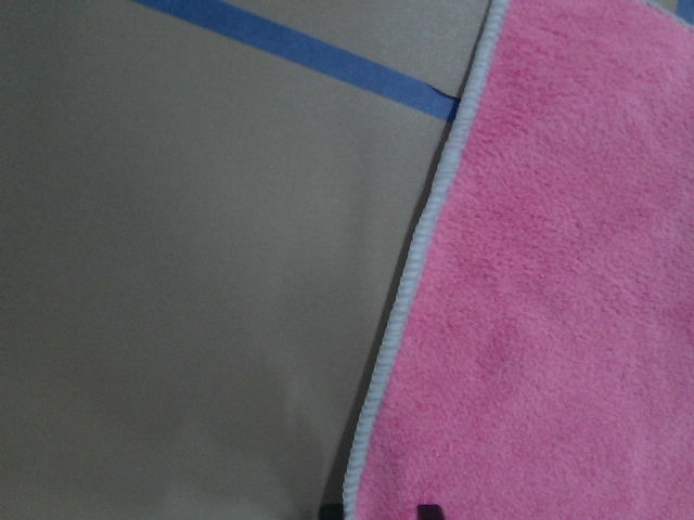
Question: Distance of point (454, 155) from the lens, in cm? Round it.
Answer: about 18 centimetres

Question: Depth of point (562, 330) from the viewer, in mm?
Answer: about 189 millimetres

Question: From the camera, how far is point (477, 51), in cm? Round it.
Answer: about 18 centimetres

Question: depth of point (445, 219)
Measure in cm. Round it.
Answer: about 18 centimetres

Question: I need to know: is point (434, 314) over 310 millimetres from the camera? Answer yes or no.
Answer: no

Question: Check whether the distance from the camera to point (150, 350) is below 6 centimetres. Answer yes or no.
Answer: no

